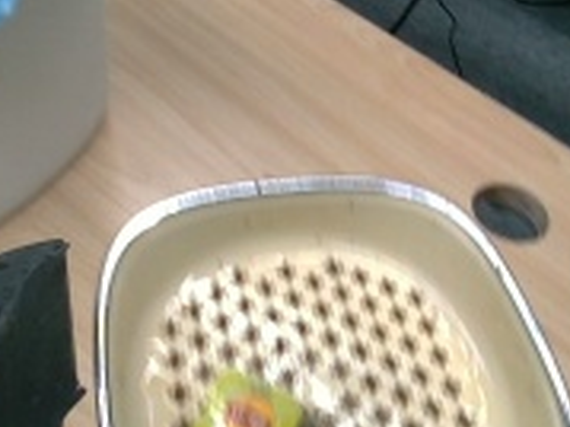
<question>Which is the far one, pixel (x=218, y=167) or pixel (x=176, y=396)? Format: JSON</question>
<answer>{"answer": "pixel (x=218, y=167)"}</answer>
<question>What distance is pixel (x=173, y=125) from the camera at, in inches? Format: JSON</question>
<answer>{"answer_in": 17.9}</answer>
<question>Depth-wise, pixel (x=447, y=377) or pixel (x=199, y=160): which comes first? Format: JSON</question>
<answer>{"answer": "pixel (x=447, y=377)"}</answer>
